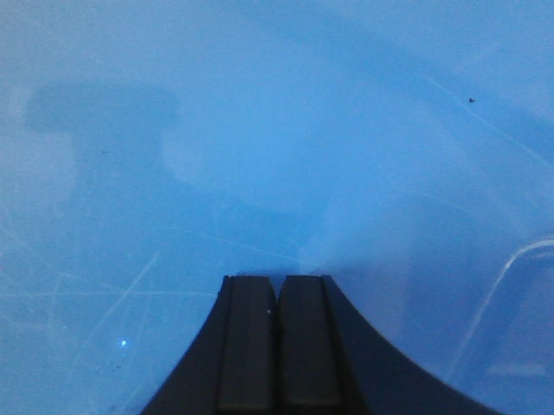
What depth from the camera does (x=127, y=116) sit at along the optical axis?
116 millimetres

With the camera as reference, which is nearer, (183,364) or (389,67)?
(183,364)

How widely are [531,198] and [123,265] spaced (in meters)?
0.118

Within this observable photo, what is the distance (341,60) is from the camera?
4.63 inches

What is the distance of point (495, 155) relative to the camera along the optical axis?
123 millimetres

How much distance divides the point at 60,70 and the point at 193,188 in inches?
1.81

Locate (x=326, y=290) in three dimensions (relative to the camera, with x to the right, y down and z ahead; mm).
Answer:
(12, 23, 102)

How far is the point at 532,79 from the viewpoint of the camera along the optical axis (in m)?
0.121

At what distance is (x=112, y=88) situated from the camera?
11.5 cm

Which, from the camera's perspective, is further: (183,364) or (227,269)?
(227,269)

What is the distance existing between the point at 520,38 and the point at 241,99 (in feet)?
0.260

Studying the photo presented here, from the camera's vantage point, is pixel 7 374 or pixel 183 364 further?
pixel 7 374

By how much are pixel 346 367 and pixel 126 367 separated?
0.262 ft

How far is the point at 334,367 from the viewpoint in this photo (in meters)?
0.078

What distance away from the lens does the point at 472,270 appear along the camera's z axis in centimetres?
12.6

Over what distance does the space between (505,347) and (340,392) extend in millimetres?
81

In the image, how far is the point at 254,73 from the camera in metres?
0.117

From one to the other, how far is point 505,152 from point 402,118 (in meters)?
0.031

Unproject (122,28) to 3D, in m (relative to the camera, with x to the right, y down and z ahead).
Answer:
(-0.040, -0.043, 0.113)

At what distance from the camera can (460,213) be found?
0.409 ft

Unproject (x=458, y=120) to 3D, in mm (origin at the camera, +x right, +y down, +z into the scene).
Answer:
(51, -20, 121)
